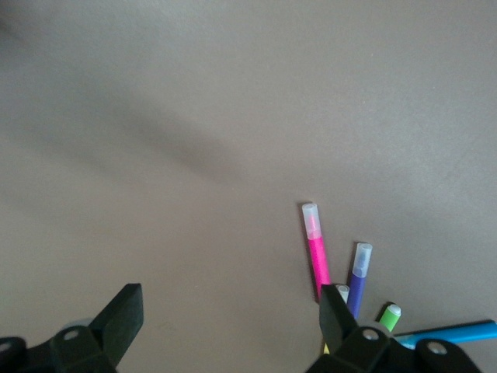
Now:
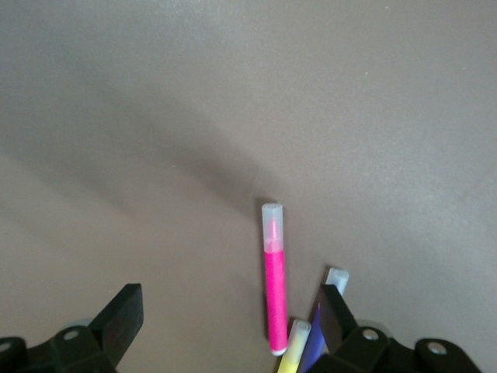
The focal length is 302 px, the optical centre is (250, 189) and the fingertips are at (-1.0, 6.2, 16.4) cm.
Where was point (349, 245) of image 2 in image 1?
[369, 224]
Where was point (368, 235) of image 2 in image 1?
[382, 215]
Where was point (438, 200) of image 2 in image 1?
[430, 182]
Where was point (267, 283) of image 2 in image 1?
[313, 262]
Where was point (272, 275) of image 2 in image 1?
[315, 255]
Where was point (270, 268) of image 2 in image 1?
[314, 250]
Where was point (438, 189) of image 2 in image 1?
[429, 174]
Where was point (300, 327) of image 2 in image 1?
[341, 289]
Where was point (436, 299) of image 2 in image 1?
[439, 254]
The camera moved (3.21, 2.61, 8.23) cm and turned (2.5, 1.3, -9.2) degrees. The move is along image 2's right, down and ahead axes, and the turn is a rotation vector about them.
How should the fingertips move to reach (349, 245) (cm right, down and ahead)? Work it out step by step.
Match in image 1: (369, 224)
Lens distortion: small, but there's too little parallax to triangulate reliably
Depth by eye ≈ 23.6 cm
Right of the camera = (x - centre x) * depth / focal length = (349 - 250) * 23.6 / 302 = 7.7 cm
Down from the camera = (y - centre y) * depth / focal length = (245 - 189) * 23.6 / 302 = 4.4 cm
Offset = (right, down, depth) - fingertips = (7.7, 4.4, 23.6) - (-1.0, 6.2, 16.4) = (8.7, -1.8, 7.2) cm
Would closing now pinch that exact spot? no
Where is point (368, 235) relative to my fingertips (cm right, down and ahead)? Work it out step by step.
Match in image 1: (382, 215)
Lens distortion: small
Corrected for the turn = (382, 215) rotated by (-2.5, -1.3, 9.2) degrees = (368, 248)
Parallax in y = 248 - 235 = 13 px
Pixels from centre = 248 - 189 = 59 px
Depth = (focal length * move down - pixels from centre * move ahead) / parallax = (302 * 2.61 - 59 * 8.23) / 13 = (788.22 - 485.57) / 13 = 302.65 / 13 = 23.3 cm
Right of the camera = (x - centre x) * depth / focal length = (368 - 250) * 23.3 / 302 = 9.1 cm
Down from the camera = (y - centre y) * depth / focal length = (235 - 189) * 23.3 / 302 = 3.5 cm
Offset = (right, down, depth) - fingertips = (9.1, 3.5, 23.3) - (-1.0, 6.2, 16.4) = (10.1, -2.7, 6.9) cm
Would closing now pinch that exact spot? no
